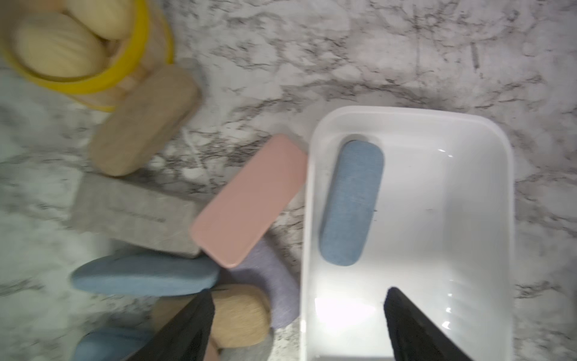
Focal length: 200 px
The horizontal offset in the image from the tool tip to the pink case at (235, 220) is 6.4 cm left.
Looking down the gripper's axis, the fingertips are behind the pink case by 11.8 cm.
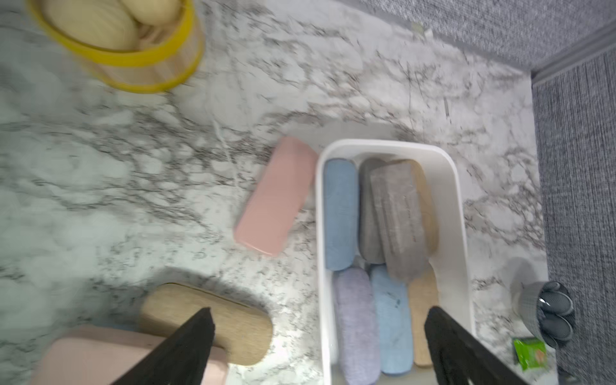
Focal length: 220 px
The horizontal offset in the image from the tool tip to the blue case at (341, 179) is 4.0 cm right.
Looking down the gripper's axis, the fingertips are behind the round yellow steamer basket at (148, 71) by 23.7 cm.
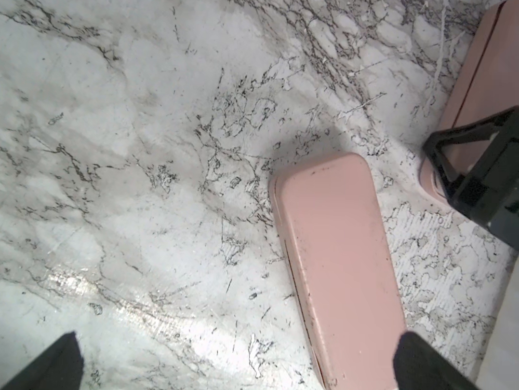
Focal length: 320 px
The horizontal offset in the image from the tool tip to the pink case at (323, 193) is 6.1 cm right.
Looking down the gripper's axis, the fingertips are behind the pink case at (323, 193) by 12.0 cm.
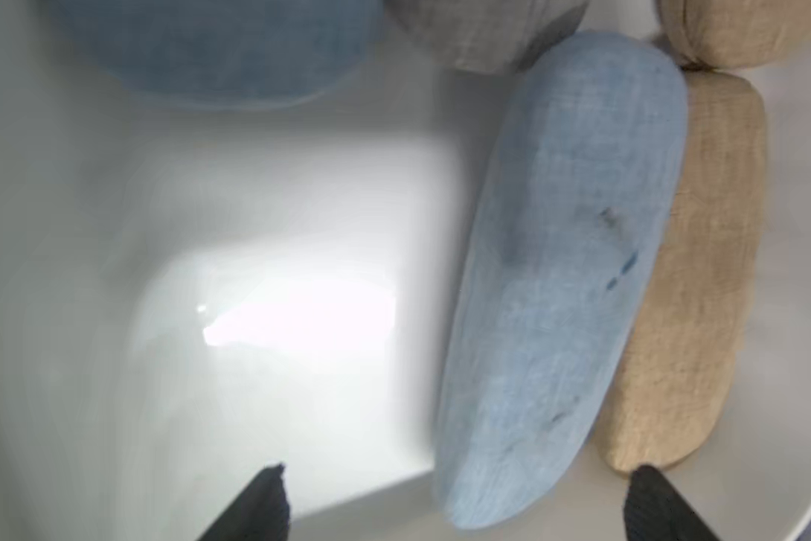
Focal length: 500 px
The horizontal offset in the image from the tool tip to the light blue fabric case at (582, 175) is 3.4 cm right.
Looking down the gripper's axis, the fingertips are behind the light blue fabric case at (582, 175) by 5.1 cm.
